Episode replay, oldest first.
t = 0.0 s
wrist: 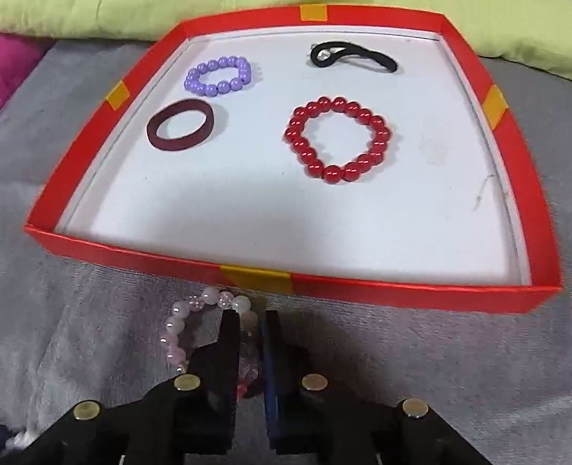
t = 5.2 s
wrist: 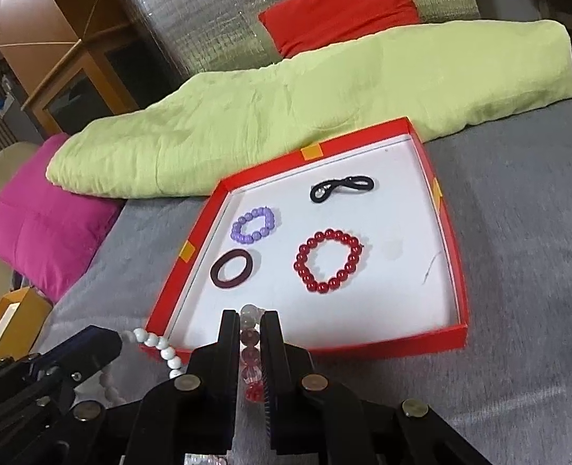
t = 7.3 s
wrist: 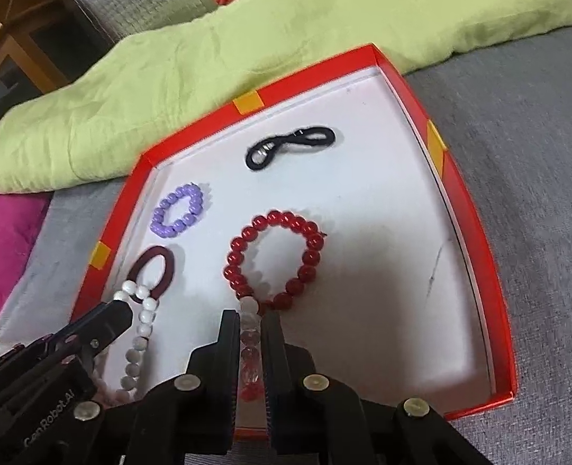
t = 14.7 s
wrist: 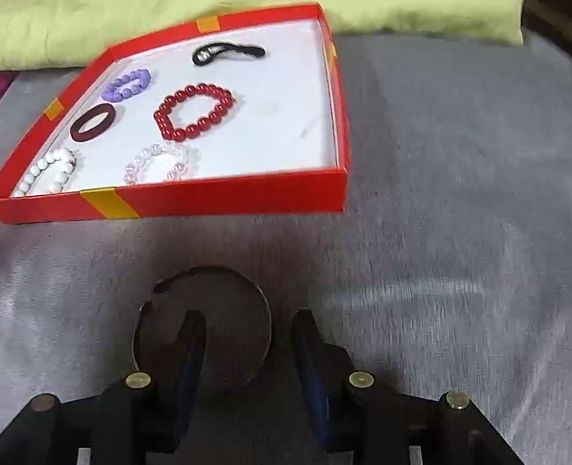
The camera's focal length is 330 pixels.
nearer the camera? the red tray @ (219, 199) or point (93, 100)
the red tray @ (219, 199)
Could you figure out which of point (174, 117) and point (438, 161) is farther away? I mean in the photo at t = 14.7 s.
point (174, 117)
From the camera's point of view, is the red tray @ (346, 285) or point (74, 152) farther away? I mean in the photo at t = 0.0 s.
point (74, 152)
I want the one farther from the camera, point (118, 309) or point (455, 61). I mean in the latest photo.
point (455, 61)
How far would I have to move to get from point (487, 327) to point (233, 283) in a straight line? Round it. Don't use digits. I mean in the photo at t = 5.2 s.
twenty-two centimetres
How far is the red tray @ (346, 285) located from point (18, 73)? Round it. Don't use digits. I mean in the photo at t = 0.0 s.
fifty-two centimetres
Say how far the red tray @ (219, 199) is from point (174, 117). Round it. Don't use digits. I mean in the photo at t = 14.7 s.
eleven centimetres
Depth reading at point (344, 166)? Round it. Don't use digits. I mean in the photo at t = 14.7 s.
fourteen centimetres
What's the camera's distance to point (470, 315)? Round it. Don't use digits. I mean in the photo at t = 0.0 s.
twelve centimetres
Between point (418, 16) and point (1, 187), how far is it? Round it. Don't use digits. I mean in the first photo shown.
forty-one centimetres
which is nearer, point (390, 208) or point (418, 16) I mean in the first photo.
point (390, 208)
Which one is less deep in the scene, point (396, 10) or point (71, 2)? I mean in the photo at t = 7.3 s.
point (396, 10)
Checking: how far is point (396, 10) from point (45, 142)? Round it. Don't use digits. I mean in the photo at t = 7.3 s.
forty-three centimetres
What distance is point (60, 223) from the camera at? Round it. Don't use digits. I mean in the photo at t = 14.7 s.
eighteen centimetres
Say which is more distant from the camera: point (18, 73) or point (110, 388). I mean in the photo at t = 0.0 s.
point (18, 73)
